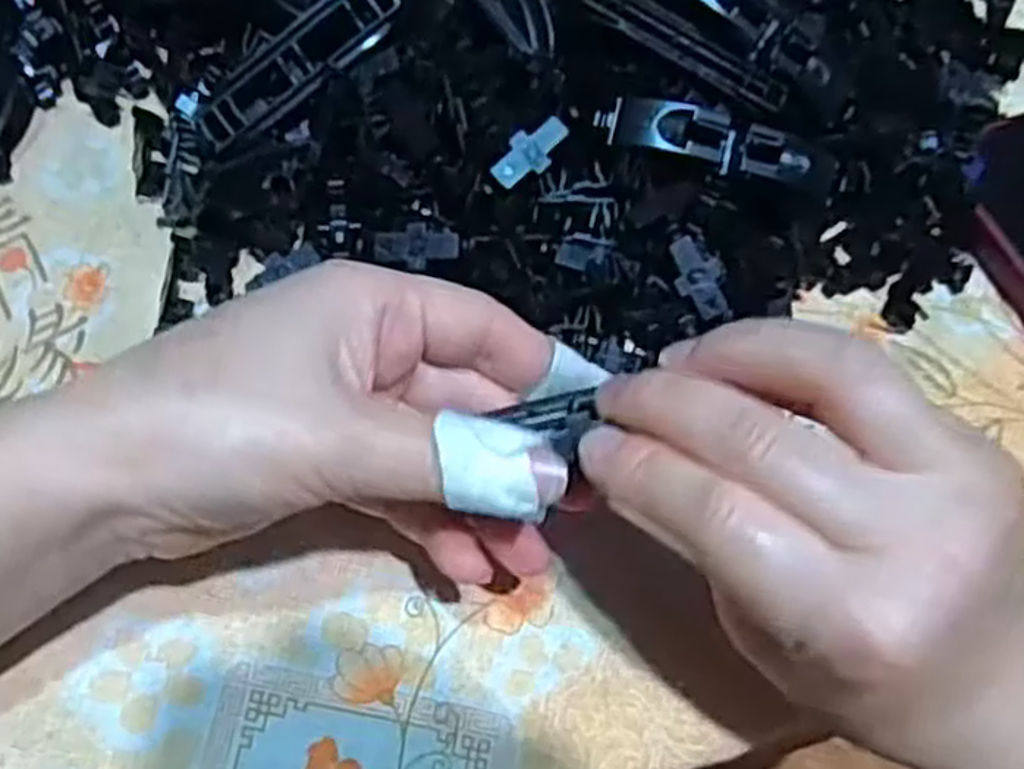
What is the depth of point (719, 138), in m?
0.299
